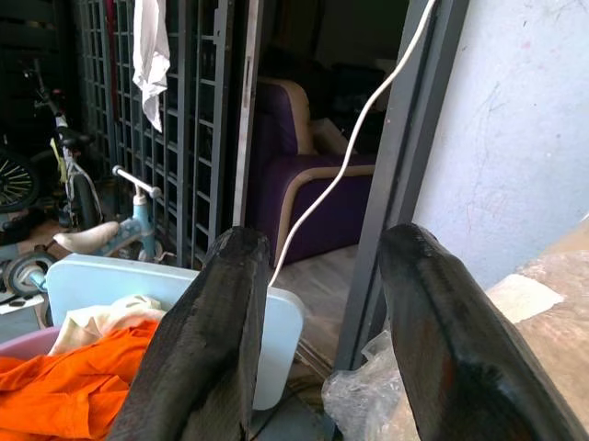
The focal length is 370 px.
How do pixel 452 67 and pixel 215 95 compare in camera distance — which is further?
pixel 215 95

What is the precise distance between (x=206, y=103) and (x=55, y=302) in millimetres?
929

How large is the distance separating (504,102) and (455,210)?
0.201 m

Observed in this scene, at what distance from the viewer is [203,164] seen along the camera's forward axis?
1384 millimetres

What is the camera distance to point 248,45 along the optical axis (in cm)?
124.0

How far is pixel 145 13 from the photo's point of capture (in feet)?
3.705

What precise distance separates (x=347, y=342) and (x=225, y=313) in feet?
2.821

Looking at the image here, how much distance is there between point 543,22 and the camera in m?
0.537

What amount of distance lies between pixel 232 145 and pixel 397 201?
805 millimetres

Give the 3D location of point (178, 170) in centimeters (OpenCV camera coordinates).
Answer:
(-43.2, -17.0, 140.5)

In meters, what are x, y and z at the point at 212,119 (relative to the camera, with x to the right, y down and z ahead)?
(-0.284, -0.338, 1.313)

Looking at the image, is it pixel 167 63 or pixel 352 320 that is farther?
pixel 167 63

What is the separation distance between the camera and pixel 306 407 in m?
1.100

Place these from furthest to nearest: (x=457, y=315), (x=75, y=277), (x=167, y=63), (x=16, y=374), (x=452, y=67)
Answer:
(x=167, y=63) → (x=452, y=67) → (x=75, y=277) → (x=16, y=374) → (x=457, y=315)

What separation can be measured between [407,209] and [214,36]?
85.3 cm

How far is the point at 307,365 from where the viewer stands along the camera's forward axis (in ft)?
4.009

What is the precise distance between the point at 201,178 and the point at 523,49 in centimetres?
110.4

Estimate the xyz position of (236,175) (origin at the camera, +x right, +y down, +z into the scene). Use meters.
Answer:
(-0.209, -0.149, 1.401)

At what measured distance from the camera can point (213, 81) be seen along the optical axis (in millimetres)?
1238

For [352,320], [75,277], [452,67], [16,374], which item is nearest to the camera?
[16,374]

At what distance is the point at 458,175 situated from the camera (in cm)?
66.9

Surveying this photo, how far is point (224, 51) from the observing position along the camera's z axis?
1.169 metres

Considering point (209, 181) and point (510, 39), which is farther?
point (209, 181)
